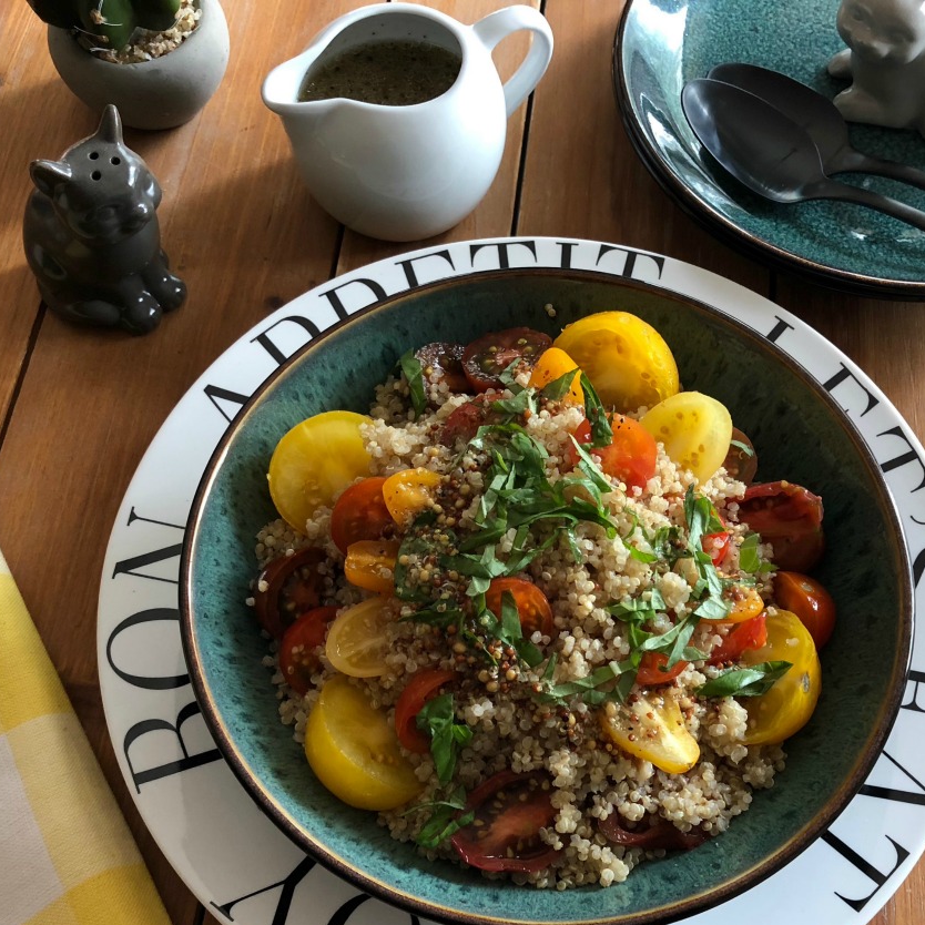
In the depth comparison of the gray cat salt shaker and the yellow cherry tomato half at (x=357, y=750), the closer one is the yellow cherry tomato half.
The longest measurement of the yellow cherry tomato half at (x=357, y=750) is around 4.2 cm.
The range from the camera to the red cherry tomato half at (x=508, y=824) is 42.7 cm.
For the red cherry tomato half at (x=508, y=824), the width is 3.2 cm.
